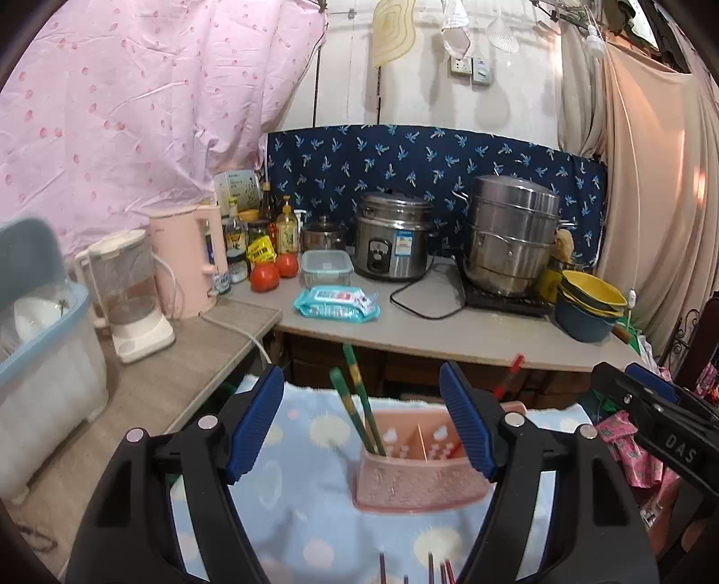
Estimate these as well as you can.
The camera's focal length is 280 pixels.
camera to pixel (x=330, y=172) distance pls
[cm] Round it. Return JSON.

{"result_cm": 105}

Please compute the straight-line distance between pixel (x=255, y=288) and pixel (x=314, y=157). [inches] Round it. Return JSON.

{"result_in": 25}

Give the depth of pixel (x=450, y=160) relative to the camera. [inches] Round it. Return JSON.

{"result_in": 36}

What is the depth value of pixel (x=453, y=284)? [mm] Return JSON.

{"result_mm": 896}

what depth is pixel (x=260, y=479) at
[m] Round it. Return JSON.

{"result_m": 0.29}

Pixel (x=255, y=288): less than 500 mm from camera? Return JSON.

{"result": false}

